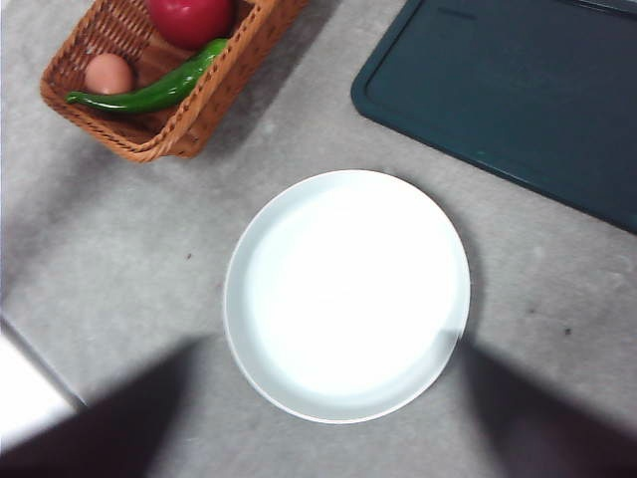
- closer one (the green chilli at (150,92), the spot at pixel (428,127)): the spot at pixel (428,127)
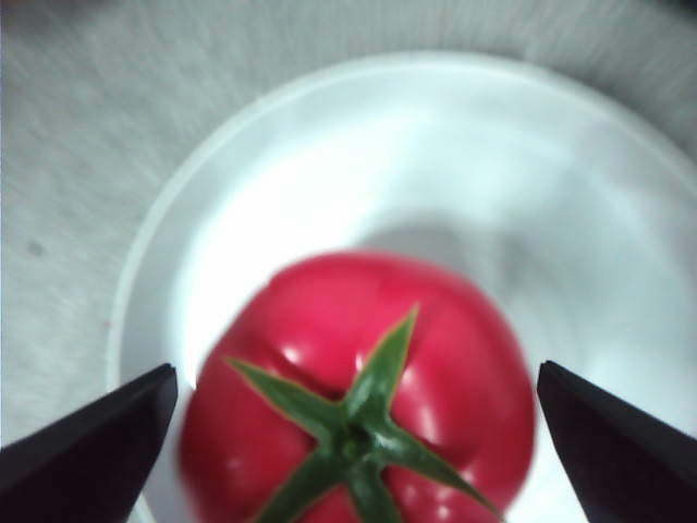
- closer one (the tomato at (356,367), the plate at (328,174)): the tomato
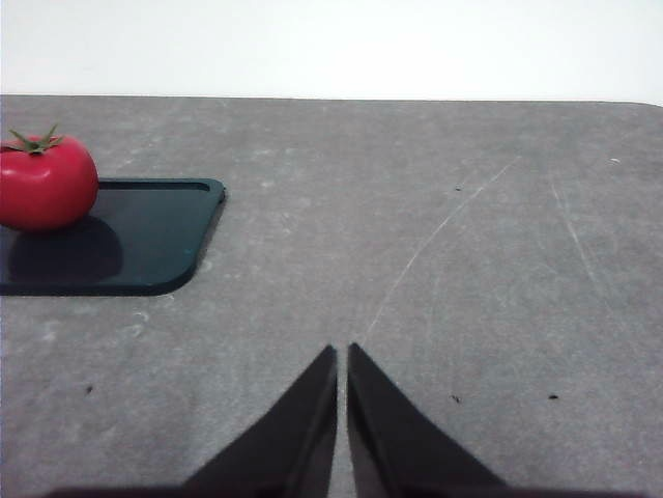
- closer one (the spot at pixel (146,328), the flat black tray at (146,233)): the spot at pixel (146,328)
